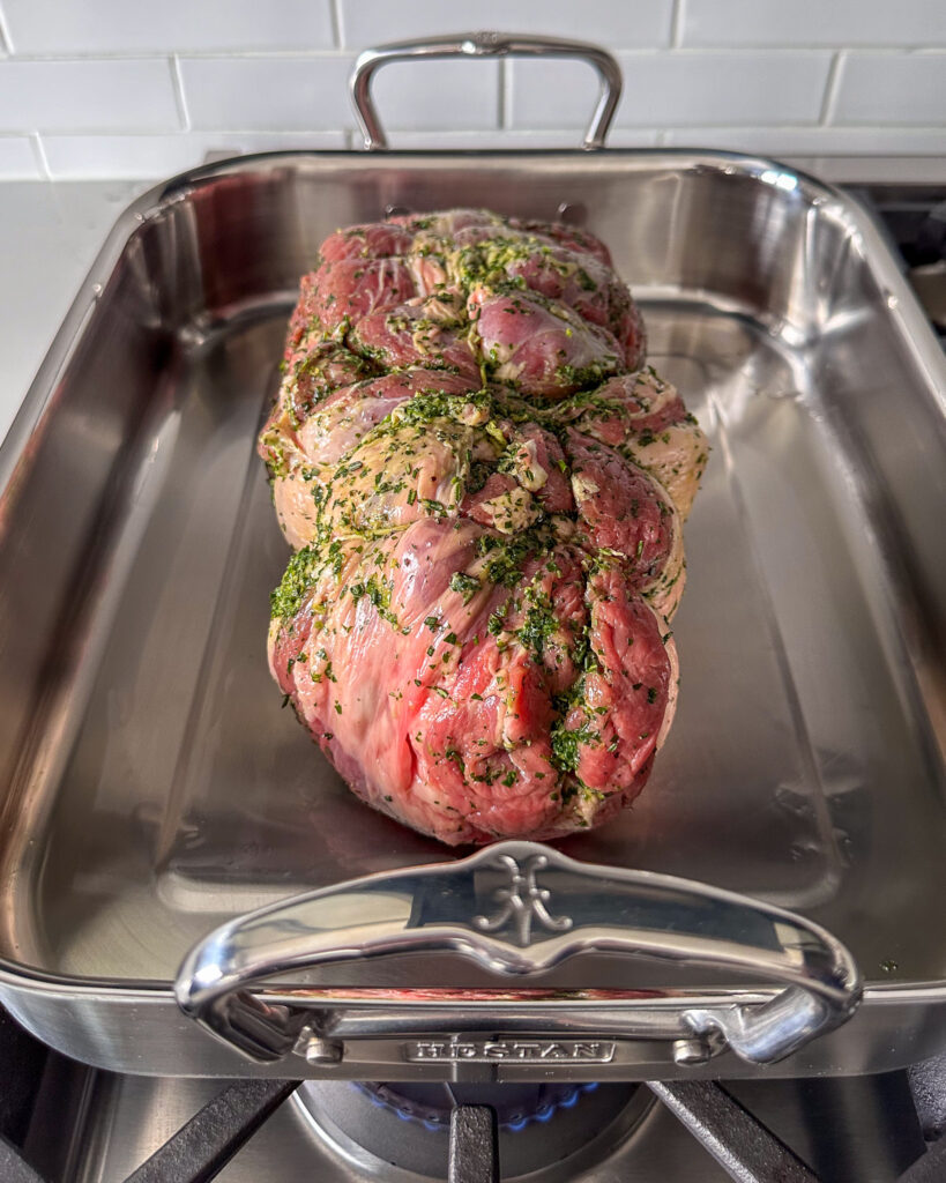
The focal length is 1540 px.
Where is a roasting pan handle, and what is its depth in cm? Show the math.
Location: (530, 937)
Edges: (203, 942), (847, 951)
Span in the image = sqrt((847 - 203)^2 + (951 - 942)^2) = 644 px
Real span ≈ 16.9 cm
Distance from the camera = focal length * real span / span in the image = 1540 * 16.9 / 644 = 40.4 cm
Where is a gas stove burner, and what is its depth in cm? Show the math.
Location: (498, 1096)
Edges: (356, 1085), (590, 1092)
Span in the image = sqrt((590 - 356)^2 + (1092 - 1085)^2) = 234 px
Real span ≈ 8.0 cm
Distance from the camera = focal length * real span / span in the image = 1540 * 8.0 / 234 = 52.6 cm
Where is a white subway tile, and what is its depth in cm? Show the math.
Location: (330, 98)
Edges: (184, 91), (498, 96)
Span in the image = sqrt((498 - 184)^2 + (96 - 91)^2) = 314 px
Real span ≈ 17.1 cm
Distance from the camera = focal length * real span / span in the image = 1540 * 17.1 / 314 = 83.9 cm
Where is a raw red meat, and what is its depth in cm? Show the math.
Location: (477, 527)
Edges: (457, 209), (505, 834)
Span in the image = sqrt((505 - 457)^2 + (834 - 209)^2) = 627 px
Real span ≈ 21.4 cm
Distance from the camera = focal length * real span / span in the image = 1540 * 21.4 / 627 = 52.6 cm
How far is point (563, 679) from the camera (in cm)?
49.7
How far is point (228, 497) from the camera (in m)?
0.704
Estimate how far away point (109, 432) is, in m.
0.702
